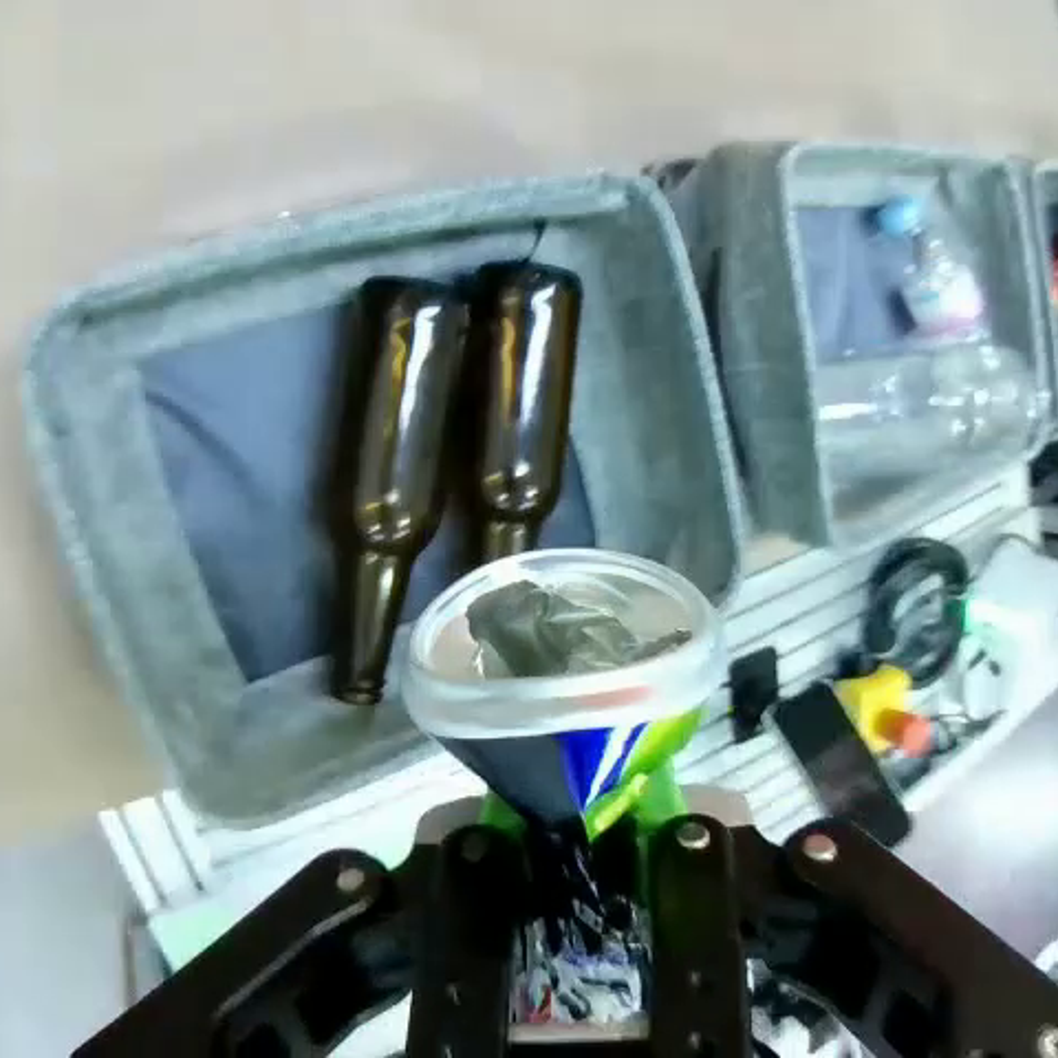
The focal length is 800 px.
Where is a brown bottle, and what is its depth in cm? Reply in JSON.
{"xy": [413, 318], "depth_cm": 33.8}
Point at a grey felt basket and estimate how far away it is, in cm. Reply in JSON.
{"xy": [256, 743], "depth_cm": 36.9}
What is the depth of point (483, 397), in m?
0.36
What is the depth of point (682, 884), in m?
0.09
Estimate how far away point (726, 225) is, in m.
0.38
